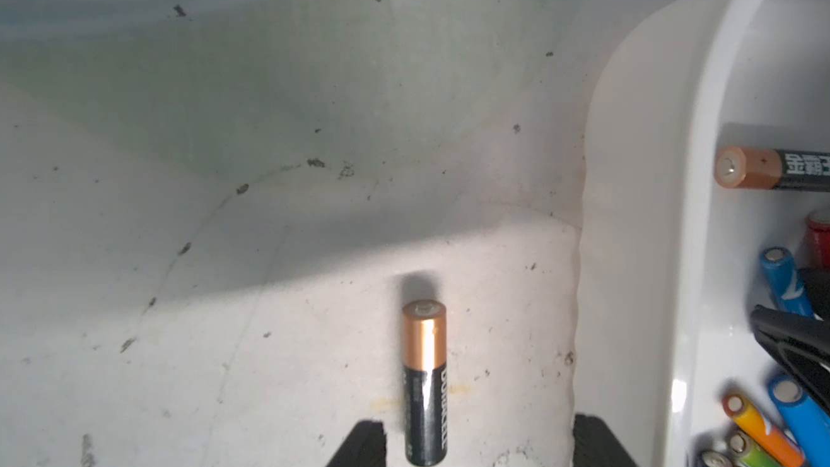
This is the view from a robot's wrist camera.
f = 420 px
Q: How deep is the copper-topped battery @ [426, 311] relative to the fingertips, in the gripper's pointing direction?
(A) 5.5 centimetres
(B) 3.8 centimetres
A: (B) 3.8 centimetres
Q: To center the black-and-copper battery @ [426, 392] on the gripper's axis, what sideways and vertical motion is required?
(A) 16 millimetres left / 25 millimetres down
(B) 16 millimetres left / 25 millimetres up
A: (A) 16 millimetres left / 25 millimetres down
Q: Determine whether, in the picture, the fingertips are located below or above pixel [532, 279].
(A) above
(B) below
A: (B) below
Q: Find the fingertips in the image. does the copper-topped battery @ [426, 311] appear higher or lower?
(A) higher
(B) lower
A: (A) higher
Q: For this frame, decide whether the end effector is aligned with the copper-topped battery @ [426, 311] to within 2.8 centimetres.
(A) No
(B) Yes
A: (B) Yes
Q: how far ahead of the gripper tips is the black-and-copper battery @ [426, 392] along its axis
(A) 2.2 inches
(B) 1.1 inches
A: (B) 1.1 inches
